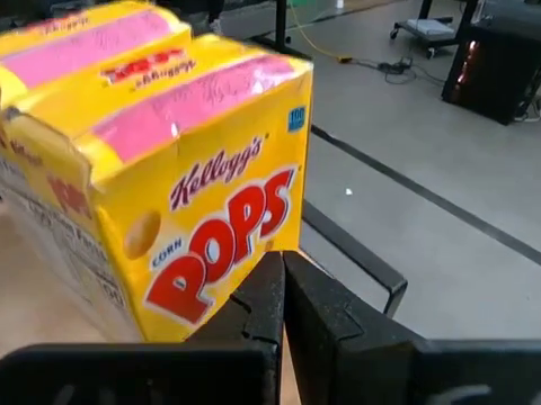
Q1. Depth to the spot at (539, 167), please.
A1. I'd estimate 202.3 cm.

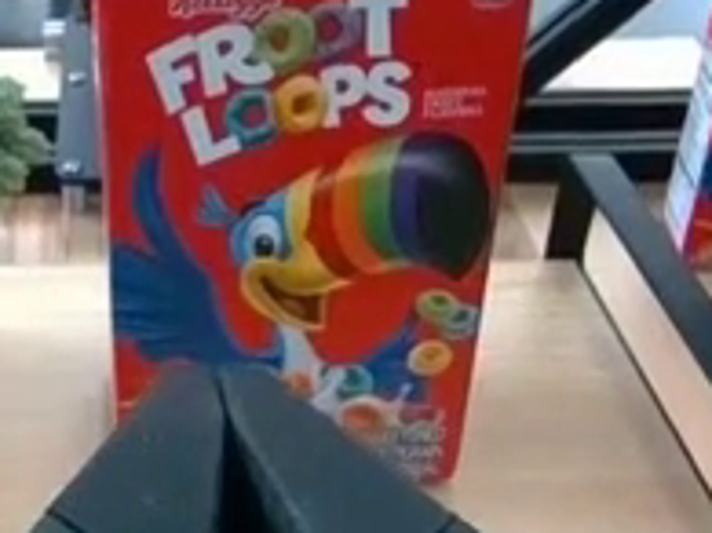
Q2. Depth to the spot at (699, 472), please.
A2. I'd estimate 27.9 cm.

